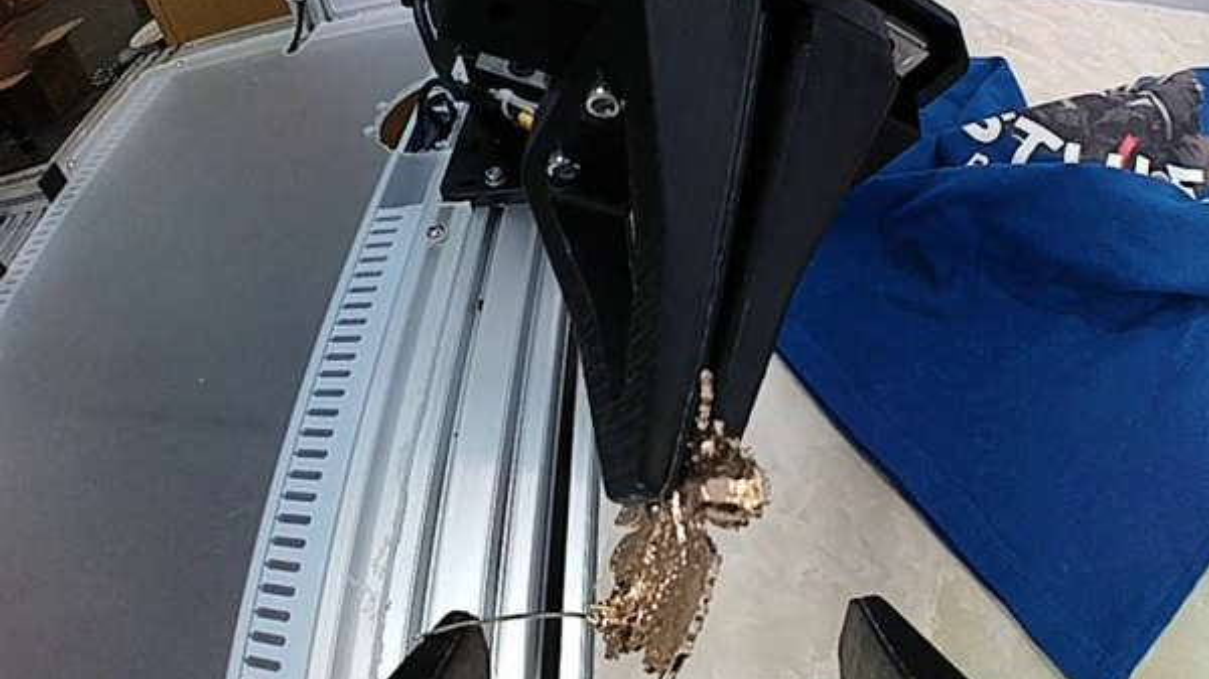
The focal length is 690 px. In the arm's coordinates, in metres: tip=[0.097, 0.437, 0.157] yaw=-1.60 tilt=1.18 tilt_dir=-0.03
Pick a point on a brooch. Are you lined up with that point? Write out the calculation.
Brooch: at (676, 581)
Spot straight below the gripper: (658, 637)
Gap right in the image ≈ 0.003 m
Gap up in the image ≈ 0.002 m
Image right, in the arm's axes = (cos(yaw), sin(yaw)) = (cos(-1.60), sin(-1.60)) = (-0.029, -1.000)
Image up, in the arm's axes = (-sin(yaw), cos(yaw)) = (1.000, -0.029)
Move = gap right · image right + gap up · image up = 0.003 · (-0.029, -1.000) + 0.002 · (1.000, -0.029) = (0.002, -0.003) m
New position = tip + move = (0.097, 0.437) + (0.002, -0.003) = (0.099, 0.434) m
Length of the move = √(0.002² + (-0.003)²) = 0.004 m
Lined up (within 0.02 m)? 0.004 < 0.02, so yes
